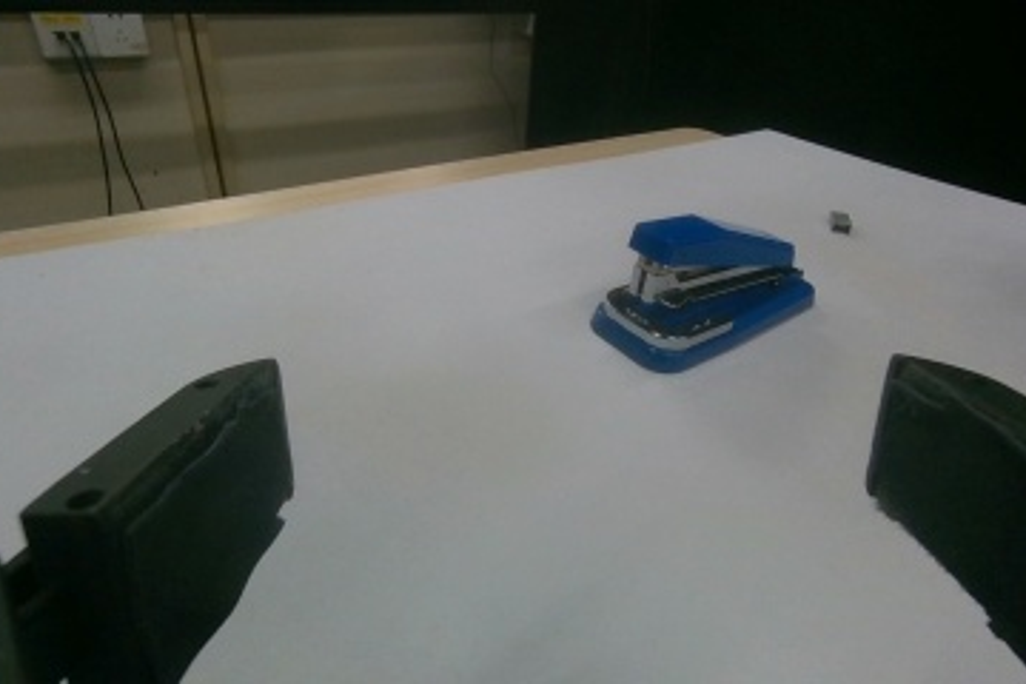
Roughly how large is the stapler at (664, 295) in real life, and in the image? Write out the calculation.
Actual span ~ 10.7 cm
Edge pixels: (597, 329), (776, 240)
Span in the image = sqrt((776 - 597)**2 + (329 - 240)**2) = 200 px
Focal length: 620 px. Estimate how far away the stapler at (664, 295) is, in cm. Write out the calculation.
Depth = focal length * actual span / span in the image = 620 * 10.7 / 200 = 33.2 cm
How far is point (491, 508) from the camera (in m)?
0.216
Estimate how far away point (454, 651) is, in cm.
17.3
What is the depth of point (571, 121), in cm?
149.4
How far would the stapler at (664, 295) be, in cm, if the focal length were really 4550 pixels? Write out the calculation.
Depth = focal length * actual span / span in the image = 4550 * 10.7 / 200 = 243.4 cm
